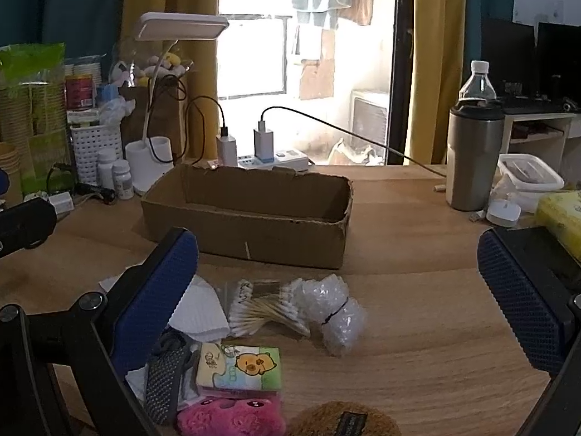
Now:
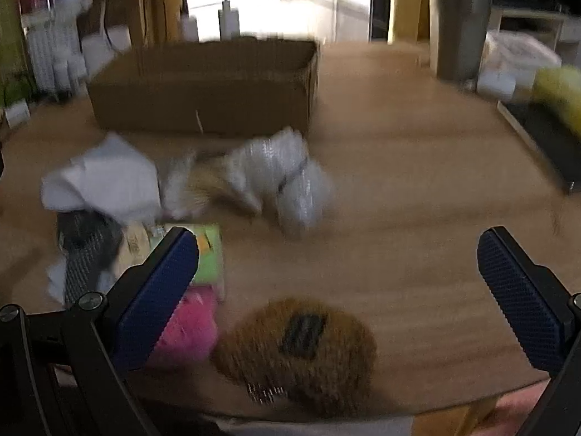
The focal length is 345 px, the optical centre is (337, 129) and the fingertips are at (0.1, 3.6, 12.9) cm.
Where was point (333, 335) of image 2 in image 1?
[372, 426]
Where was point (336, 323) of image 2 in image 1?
[374, 418]
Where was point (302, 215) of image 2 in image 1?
[343, 339]
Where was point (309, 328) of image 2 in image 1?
[355, 422]
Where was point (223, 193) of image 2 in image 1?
[277, 320]
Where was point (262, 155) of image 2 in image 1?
[313, 296]
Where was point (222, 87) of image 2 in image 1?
[272, 228]
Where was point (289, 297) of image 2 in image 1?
[336, 400]
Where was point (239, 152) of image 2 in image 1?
[291, 289]
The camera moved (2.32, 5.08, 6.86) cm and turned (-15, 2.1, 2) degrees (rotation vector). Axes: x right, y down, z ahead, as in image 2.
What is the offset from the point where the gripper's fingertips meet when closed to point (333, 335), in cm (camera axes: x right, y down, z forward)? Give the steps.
In image 1: (372, 426)
Lens distortion: too large to triangulate
Depth by eye ≈ 13.6 cm
Right of the camera ≈ -0.2 cm
Down from the camera ≈ 9.3 cm
Offset = (right, down, depth) - fingertips = (-0.2, 9.3, 13.6) - (0.1, 3.6, 12.9) = (-0.3, 5.7, 0.7) cm
Between the fingers? no
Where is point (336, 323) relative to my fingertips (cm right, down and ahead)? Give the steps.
In image 1: (374, 418)
Lens distortion: too large to triangulate
Depth by eye ≈ 14.2 cm
Right of the camera ≈ 0.0 cm
Down from the camera ≈ 9.0 cm
Offset = (right, down, depth) - fingertips = (0.0, 9.0, 14.2) - (0.1, 3.6, 12.9) = (-0.1, 5.4, 1.3) cm
Between the fingers? no
